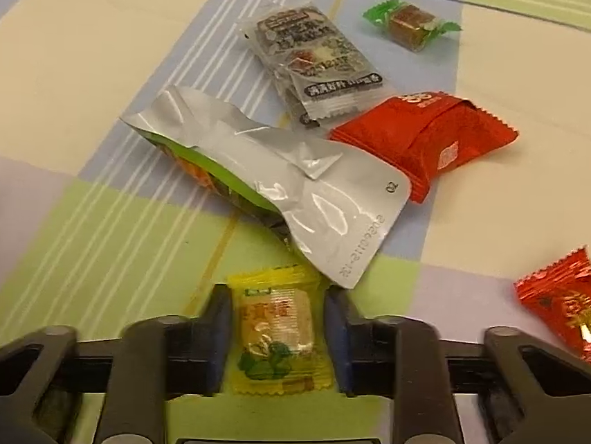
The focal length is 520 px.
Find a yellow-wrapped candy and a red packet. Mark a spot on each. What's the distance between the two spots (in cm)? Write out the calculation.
Yellow-wrapped candy: at (275, 334), depth ≈ 13.8 cm
Red packet: at (425, 138), depth ≈ 18.7 cm
Difference across the image ≈ 8.0 cm
Depth difference = 18.7 − 13.8 = 4.9 cm
Distance = √(difference across the image² + depth difference²) = √(8.0² + 4.9²) = 9.4 cm
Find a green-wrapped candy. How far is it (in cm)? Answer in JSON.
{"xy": [410, 19], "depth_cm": 25.0}
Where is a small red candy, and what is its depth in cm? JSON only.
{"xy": [580, 310], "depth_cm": 14.5}
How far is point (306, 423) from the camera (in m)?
0.14
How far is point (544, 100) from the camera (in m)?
0.23
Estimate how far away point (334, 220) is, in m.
0.18
